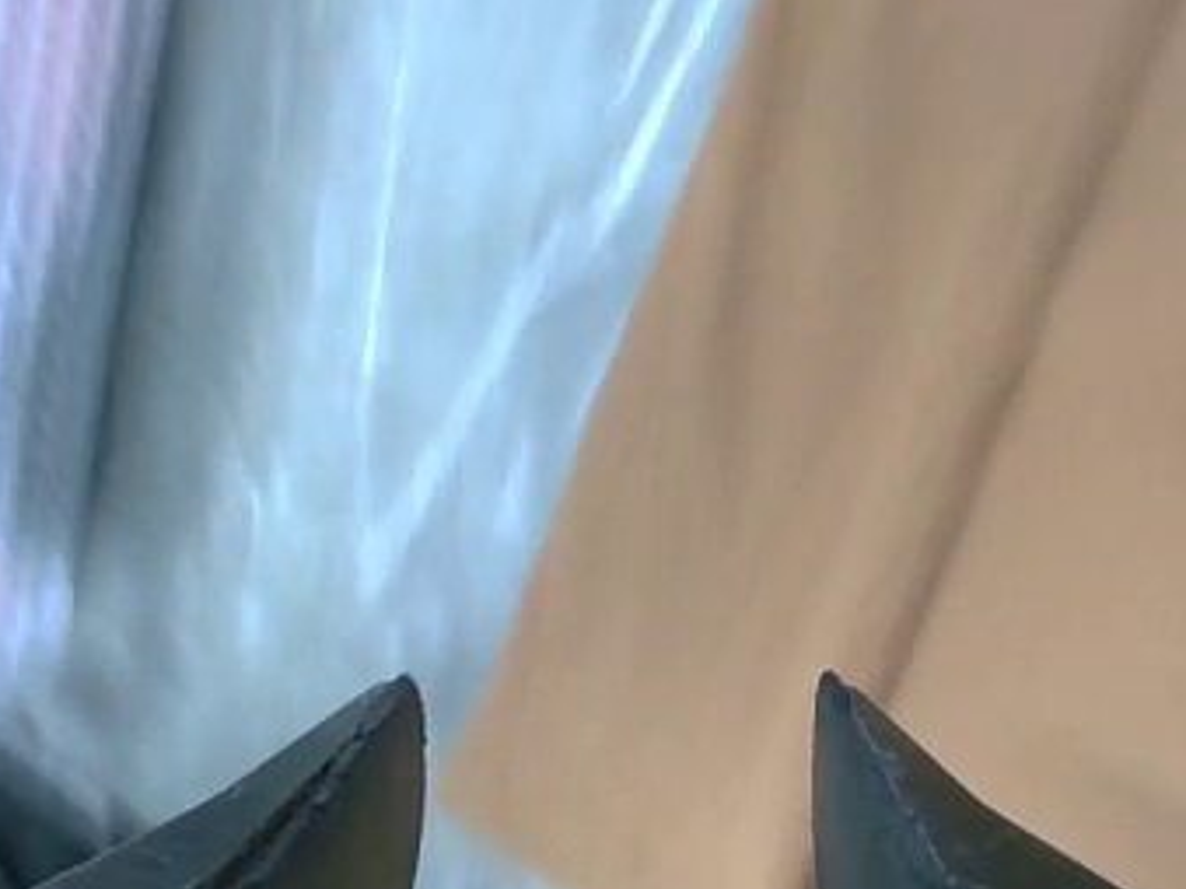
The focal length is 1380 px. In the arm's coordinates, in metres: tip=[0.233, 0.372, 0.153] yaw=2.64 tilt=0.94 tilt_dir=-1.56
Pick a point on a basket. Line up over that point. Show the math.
Basket: at (5, 99)
Going straight down, the gripper lands at: (1059, 584)
Error right in the picture ≈ -0.251 m
Error up in the picture ≈ 0.113 m
Picture right, in the arm's axes = (cos(yaw), sin(yaw)) = (cos(2.64), sin(2.64)) = (-0.877, 0.481)
Picture up, in the arm's axes = (-sin(yaw), cos(yaw)) = (-0.481, -0.877)
Move = error right × picture right + error up × picture up = -0.251 × (-0.877, 0.481) + 0.113 × (-0.481, -0.877) = (0.166, -0.220) m
Target = tip + move = (0.233, 0.372) + (0.166, -0.220) = (0.399, 0.152) m
Distance to move = √(0.166² + (-0.220)²) = 0.276 m
Lined up before moving (within 0.02 m)? 0.276 ≥ 0.02, so no
